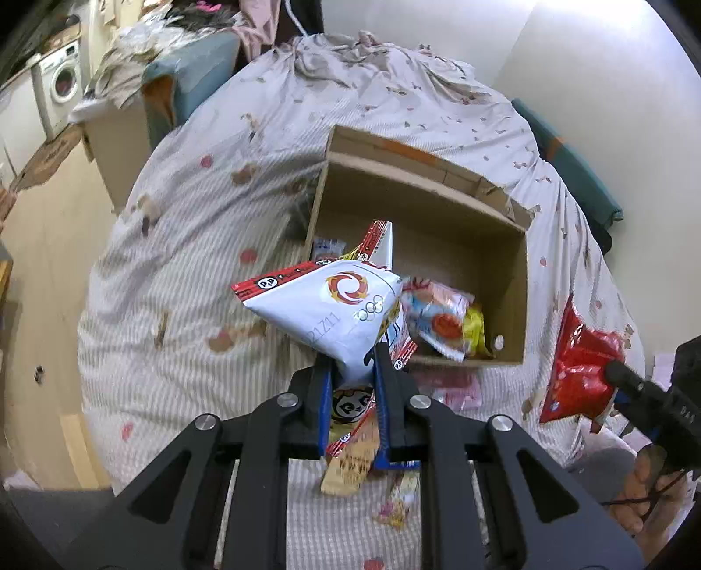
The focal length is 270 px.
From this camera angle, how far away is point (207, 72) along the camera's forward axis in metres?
0.342

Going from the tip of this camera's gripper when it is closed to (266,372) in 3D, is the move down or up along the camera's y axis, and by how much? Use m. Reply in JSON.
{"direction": "down", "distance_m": 0.060}

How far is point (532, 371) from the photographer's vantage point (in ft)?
1.177

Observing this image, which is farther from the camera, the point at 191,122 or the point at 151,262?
the point at 191,122

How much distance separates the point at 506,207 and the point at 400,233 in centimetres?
18.0

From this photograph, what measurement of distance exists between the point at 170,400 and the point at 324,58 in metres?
1.086

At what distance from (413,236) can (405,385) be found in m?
0.318

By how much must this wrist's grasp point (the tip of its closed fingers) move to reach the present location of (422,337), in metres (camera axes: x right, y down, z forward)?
(0.076, 0.026, 0.151)

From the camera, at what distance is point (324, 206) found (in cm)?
34.4

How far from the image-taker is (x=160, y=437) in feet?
0.602

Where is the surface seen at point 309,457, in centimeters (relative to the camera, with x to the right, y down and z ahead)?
(-1.1, 4.7, 6.1)

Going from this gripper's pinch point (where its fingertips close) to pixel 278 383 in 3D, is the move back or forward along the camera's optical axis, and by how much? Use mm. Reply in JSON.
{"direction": "forward", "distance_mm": 132}

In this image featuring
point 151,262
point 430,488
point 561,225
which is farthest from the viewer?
point 561,225

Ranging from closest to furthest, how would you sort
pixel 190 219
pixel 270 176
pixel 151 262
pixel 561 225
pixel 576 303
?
pixel 151 262 → pixel 190 219 → pixel 270 176 → pixel 576 303 → pixel 561 225

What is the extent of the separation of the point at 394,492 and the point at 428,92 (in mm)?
1284

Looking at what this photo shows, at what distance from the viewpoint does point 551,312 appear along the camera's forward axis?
423 mm

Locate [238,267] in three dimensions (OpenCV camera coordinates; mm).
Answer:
(-143, -18, 320)

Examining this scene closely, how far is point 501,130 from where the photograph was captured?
82.9 centimetres

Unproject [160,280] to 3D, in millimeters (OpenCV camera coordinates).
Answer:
(-239, -1, 276)

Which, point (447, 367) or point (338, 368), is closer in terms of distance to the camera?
point (338, 368)

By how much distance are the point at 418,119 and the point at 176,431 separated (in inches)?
35.79

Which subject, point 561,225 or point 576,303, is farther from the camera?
point 561,225

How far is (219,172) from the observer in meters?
0.355

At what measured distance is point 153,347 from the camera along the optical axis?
0.244 meters

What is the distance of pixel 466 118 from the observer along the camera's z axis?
0.907 m

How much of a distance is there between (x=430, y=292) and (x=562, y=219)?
0.590 metres

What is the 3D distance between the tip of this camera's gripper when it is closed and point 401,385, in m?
0.049
